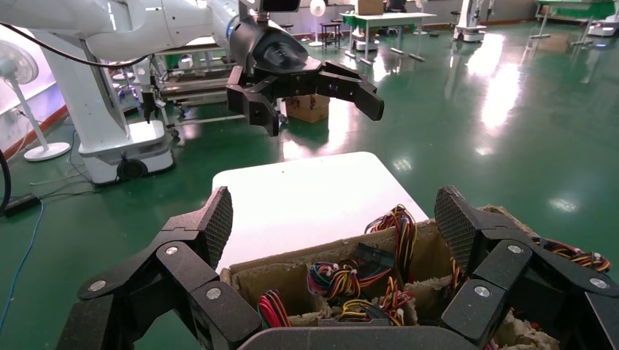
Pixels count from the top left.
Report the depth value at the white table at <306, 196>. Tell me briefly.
Somewhere near 3.0 feet.
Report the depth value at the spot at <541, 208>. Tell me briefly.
Somewhere near 5.8 feet.
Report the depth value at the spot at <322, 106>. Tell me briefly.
Somewhere near 9.7 feet.
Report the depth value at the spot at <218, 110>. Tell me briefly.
Somewhere near 10.4 feet.
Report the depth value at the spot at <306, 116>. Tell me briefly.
Somewhere near 9.7 feet.
